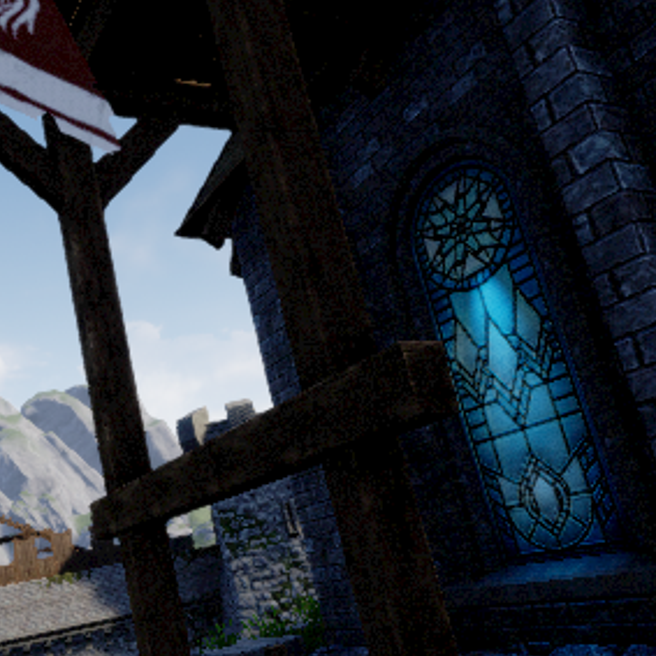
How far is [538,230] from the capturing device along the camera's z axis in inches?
264

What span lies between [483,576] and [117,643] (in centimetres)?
3307

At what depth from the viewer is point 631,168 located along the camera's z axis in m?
5.96

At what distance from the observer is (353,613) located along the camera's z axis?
28.1 feet

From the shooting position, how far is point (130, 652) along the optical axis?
34935mm

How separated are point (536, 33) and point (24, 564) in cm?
3578

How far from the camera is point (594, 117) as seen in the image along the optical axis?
596cm

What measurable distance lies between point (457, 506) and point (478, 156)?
3.24m

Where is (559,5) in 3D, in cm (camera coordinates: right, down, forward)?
(165, -239, 625)

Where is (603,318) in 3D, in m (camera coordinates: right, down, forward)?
(2.07, -0.04, 6.34)

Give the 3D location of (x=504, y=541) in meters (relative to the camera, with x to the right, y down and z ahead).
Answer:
(1.56, 1.99, 7.12)

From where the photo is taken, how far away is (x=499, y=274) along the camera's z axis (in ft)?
23.5

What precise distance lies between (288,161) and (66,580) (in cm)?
3565

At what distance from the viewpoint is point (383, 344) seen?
8.18 meters

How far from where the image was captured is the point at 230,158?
33.3 feet

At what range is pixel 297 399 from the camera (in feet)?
12.6
